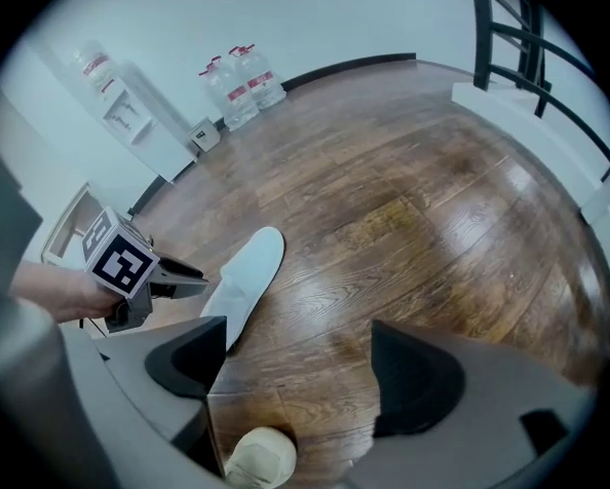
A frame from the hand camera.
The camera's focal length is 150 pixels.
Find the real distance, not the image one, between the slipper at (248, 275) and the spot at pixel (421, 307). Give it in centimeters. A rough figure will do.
Approx. 34 centimeters.
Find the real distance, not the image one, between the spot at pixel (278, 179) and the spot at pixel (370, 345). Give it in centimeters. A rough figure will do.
Approx. 48 centimeters.
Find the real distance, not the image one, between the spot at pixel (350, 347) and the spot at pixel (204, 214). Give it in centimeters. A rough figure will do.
Approx. 62 centimeters.
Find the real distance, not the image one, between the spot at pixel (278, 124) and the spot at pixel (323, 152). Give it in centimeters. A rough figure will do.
Approx. 46 centimeters.
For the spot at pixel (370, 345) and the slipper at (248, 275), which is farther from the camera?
The slipper at (248, 275).
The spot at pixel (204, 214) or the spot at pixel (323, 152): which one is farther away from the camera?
The spot at pixel (204, 214).
